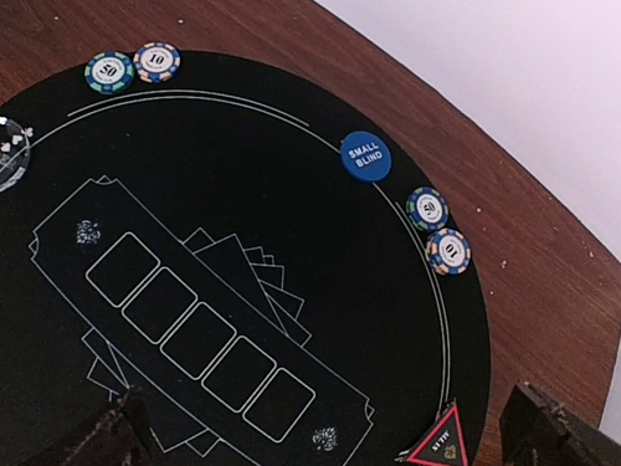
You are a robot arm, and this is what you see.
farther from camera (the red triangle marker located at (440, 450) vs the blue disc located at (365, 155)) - the blue disc
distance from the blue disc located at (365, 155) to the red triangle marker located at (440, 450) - 0.253 m
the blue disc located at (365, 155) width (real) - 0.048 m
